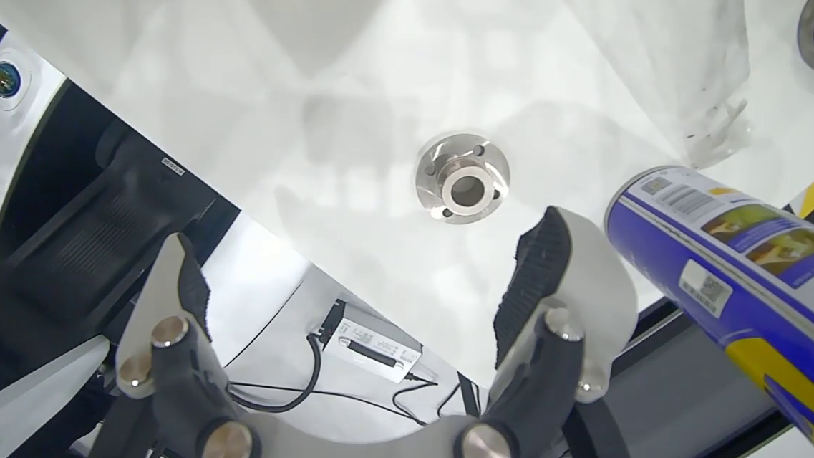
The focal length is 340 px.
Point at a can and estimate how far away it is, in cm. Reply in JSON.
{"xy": [720, 274], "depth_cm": 13.4}
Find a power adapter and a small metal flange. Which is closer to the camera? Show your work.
Power adapter: at (378, 350), depth ≈ 95.6 cm
Small metal flange: at (462, 190), depth ≈ 19.8 cm
Compare the depths: 19.8 < 95.6
Closer to the camera: small metal flange
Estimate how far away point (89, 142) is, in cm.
54.6
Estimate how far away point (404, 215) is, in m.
0.228
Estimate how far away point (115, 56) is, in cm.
19.8
